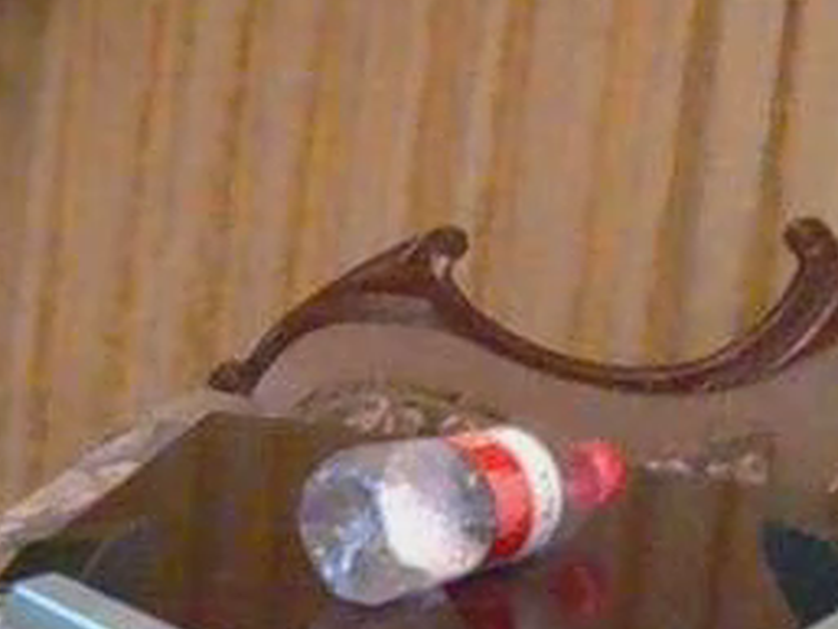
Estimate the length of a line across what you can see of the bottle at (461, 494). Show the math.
Real span ≈ 5.9 cm
Edges: (443, 437), (483, 564)
Span in the image = √((483 − 443)² + (564 − 437)²) = 133 px
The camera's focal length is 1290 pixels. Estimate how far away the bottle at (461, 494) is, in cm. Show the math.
Distance = focal length × real span / span in the image = 1290 × 5.9 / 133 = 57.2 cm
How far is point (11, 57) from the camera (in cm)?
254.2
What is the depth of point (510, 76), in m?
2.480
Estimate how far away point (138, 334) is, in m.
2.575
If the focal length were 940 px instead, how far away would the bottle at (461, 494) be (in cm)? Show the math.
Distance = focal length × real span / span in the image = 940 × 5.9 / 133 = 41.7 cm
